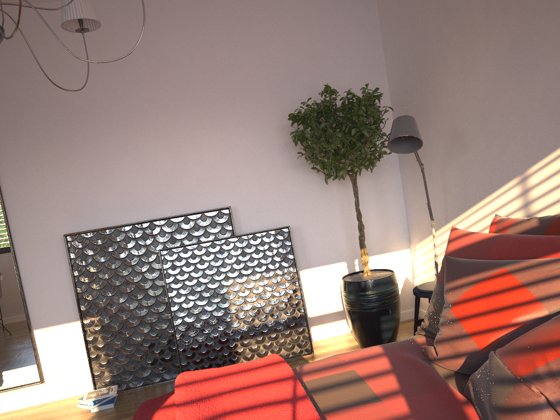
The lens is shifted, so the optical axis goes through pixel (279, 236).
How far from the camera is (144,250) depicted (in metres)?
3.68

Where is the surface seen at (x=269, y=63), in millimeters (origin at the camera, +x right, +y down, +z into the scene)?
(-81, -1380, 3865)

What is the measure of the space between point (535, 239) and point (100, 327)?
2.97 m

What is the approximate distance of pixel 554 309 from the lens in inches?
69.1

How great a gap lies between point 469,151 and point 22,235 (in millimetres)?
3211

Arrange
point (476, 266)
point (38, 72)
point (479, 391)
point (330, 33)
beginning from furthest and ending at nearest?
point (330, 33) > point (38, 72) > point (476, 266) > point (479, 391)

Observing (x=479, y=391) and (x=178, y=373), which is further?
(x=178, y=373)

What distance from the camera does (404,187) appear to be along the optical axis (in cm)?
412

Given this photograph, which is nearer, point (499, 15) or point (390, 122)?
point (499, 15)

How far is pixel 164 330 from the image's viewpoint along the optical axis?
371 centimetres

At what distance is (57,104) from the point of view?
3.57 m

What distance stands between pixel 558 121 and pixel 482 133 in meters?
0.61

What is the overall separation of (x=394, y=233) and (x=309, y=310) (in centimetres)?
99

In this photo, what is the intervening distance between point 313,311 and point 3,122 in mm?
2771

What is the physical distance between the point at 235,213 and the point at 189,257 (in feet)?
1.71

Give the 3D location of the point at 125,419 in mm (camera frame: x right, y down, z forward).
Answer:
(-1009, 1195, 3161)

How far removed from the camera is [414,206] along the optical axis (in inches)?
158

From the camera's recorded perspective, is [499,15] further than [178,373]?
No

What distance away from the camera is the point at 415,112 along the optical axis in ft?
12.2

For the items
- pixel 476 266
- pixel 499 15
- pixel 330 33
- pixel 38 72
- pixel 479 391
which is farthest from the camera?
pixel 330 33

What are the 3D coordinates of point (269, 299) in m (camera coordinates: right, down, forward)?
(-0.08, 0.49, 3.76)

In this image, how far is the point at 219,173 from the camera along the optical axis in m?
3.84

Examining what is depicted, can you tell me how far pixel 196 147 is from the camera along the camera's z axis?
3794 mm
